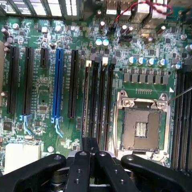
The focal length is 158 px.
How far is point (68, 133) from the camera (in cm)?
21.5
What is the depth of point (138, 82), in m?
0.213
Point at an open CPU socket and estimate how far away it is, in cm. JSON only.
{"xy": [141, 127], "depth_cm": 21.3}
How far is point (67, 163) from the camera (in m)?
0.107
